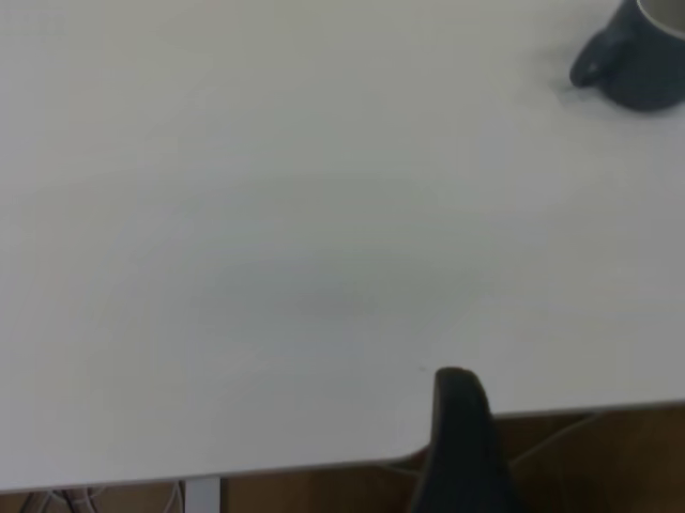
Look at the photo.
Q: which one is more distant point <187, 313> or point <667, 476>
A: point <667, 476>
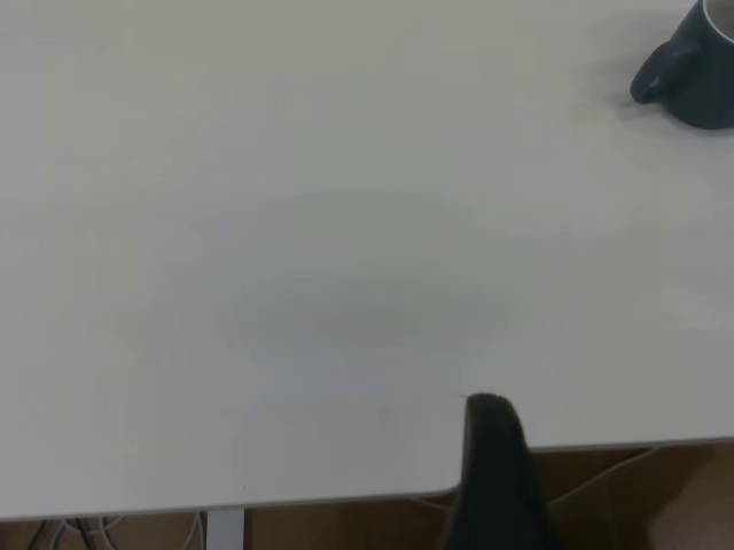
Q: which one is more distant the brown floor located at <618, 493> or the grey cup located at <694, 73>
A: the brown floor
